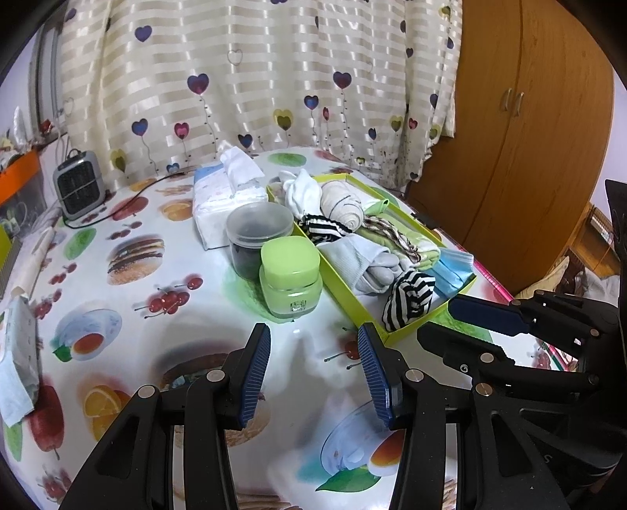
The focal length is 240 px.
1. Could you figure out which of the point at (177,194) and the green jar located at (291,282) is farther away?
the point at (177,194)
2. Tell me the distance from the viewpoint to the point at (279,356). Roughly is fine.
19cm
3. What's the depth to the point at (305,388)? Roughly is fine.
18cm
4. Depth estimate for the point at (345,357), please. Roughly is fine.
20cm
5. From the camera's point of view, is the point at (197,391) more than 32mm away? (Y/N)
Y
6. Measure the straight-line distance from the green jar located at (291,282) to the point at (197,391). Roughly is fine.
13cm
